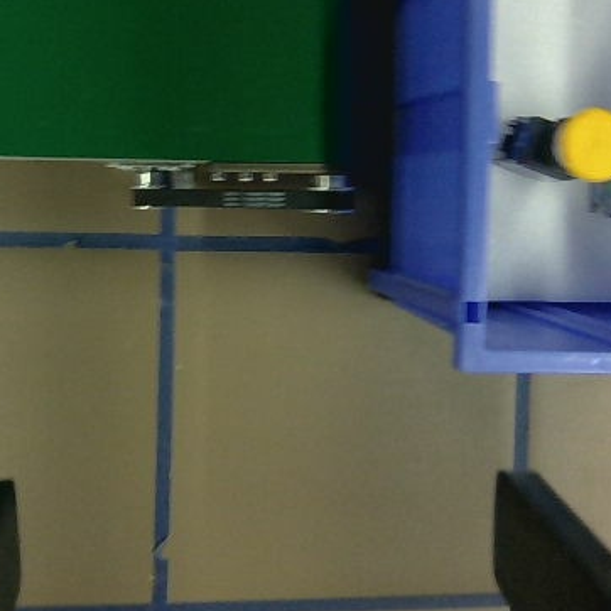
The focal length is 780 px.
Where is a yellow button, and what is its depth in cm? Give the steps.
Position in the image: (591, 142)
Edges: (593, 108), (593, 181)
Apparent size = 181 - 108 = 73 px
True size ≈ 3.8 cm
Distance from the camera = focal length × true size / apparent size = 780 × 3.8 / 73 = 40.6 cm
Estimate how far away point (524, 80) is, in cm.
49.0
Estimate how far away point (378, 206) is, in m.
0.494
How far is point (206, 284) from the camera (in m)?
0.486
